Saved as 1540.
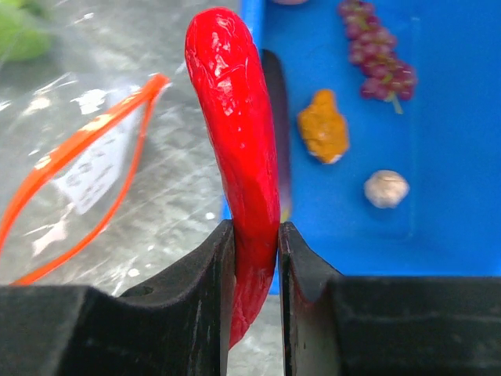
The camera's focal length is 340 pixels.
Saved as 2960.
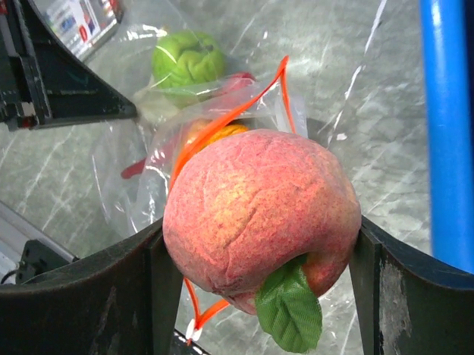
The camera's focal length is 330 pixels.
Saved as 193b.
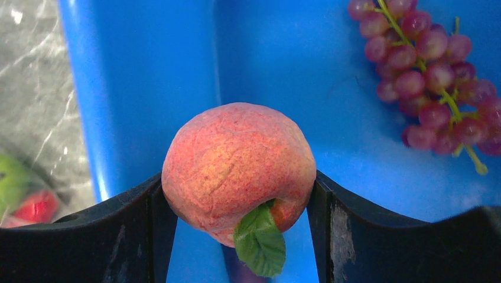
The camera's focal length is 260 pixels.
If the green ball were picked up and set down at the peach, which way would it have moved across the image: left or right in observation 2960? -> right
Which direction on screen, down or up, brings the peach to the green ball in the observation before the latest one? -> up
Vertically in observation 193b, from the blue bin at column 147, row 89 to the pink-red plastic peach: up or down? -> down
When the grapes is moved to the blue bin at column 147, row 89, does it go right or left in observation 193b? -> left
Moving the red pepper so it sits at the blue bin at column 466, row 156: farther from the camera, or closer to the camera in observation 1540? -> farther
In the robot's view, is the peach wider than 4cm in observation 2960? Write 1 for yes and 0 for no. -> 1
